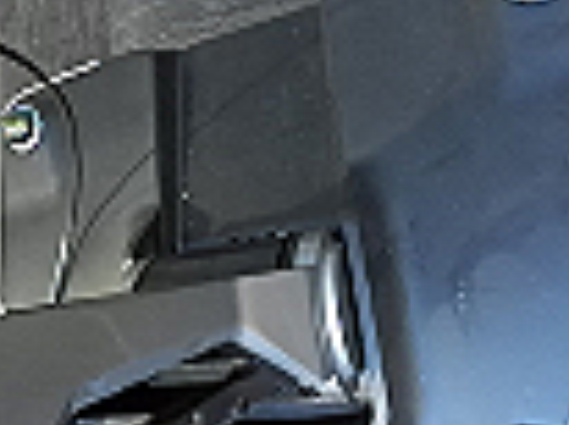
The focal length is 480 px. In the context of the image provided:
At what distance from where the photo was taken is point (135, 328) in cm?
17.7

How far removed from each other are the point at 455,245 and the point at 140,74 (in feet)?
1.234

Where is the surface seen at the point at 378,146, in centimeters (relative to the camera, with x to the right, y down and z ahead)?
(8.2, -5.8, 42.5)

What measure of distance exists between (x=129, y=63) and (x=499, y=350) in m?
0.468

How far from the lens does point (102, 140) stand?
535 millimetres

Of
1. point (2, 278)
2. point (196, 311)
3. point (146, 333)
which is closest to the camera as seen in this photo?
point (146, 333)

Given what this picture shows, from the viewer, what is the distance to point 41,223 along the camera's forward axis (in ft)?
1.788

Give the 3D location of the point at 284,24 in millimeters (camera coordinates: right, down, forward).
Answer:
(0, -207, 531)

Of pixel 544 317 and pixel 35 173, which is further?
pixel 35 173

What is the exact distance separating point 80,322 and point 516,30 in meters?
0.402

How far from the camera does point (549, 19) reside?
1.287 feet

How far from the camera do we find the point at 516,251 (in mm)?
373

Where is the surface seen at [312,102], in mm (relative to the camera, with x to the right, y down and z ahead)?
(28, -113, 492)

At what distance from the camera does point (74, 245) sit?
1.713ft

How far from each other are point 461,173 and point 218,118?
26.4 centimetres

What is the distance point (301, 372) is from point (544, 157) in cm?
25.2

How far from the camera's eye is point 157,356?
18.6cm

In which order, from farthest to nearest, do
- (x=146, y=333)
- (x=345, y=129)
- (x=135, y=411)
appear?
(x=345, y=129) → (x=135, y=411) → (x=146, y=333)

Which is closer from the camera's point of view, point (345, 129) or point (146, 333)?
point (146, 333)

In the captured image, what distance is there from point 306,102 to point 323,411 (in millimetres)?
299

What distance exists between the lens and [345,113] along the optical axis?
44.3cm

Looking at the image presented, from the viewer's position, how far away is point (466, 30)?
0.415 m

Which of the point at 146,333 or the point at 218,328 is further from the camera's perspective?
the point at 218,328
